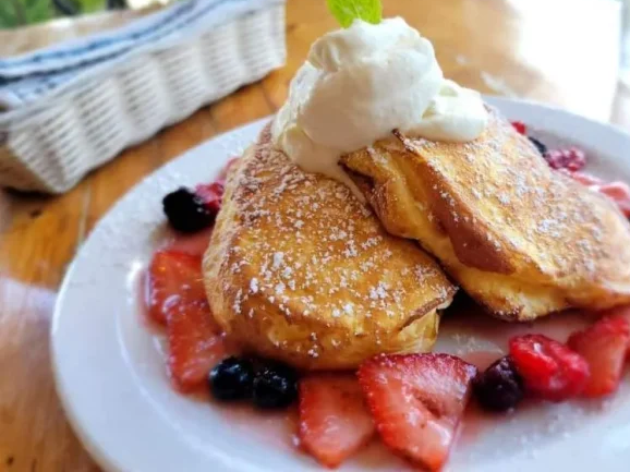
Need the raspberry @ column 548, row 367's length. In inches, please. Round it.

1 inch

